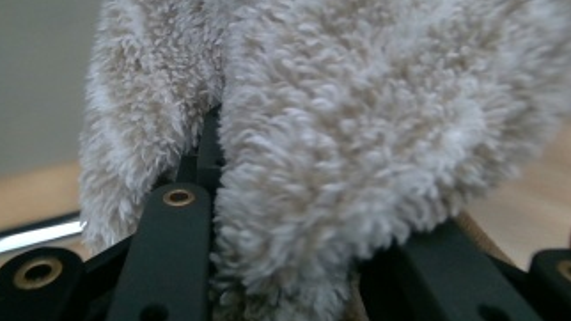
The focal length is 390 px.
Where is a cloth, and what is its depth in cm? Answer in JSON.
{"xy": [343, 82], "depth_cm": 7.3}
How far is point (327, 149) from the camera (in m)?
0.069
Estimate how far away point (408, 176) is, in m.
0.064
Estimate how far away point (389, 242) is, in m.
0.063
